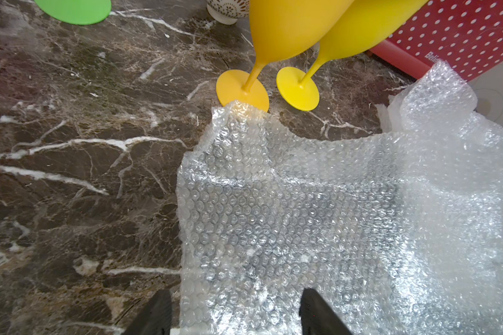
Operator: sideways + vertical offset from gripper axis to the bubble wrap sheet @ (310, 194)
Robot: Aligning the claw with the bubble wrap sheet @ (310, 194) in gripper coordinates takes 92 mm right and 48 mm down.
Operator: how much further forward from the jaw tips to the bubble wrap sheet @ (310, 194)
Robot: The approach depth from the fingertips to the bubble wrap sheet is about 167 mm.
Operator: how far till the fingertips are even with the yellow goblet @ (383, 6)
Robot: To be level with the yellow goblet @ (383, 6), the gripper must still advance 172 mm.
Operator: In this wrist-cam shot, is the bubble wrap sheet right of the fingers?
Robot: yes
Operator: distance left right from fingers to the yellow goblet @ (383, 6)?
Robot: The horizontal offset in the image from the tool tip to the yellow goblet @ (383, 6) is 131 mm right.
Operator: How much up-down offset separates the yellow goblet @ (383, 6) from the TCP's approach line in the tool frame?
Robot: In the end effector frame, the vertical misalignment between the approach axis and the yellow goblet @ (383, 6) is 128 mm up.
